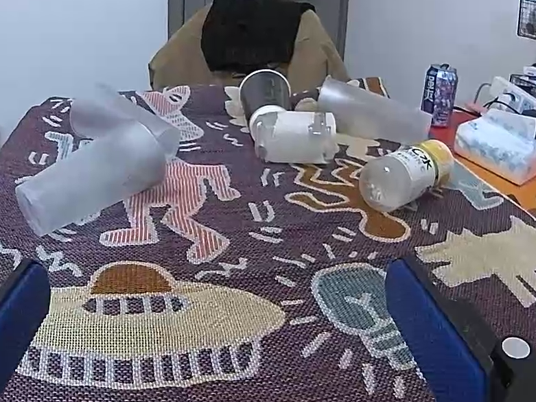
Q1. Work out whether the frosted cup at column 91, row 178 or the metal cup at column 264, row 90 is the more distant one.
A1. The more distant is the metal cup.

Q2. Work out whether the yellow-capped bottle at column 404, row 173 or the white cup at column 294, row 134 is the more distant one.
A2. The more distant is the white cup.

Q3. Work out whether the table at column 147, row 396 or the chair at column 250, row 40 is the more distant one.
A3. The more distant is the chair.

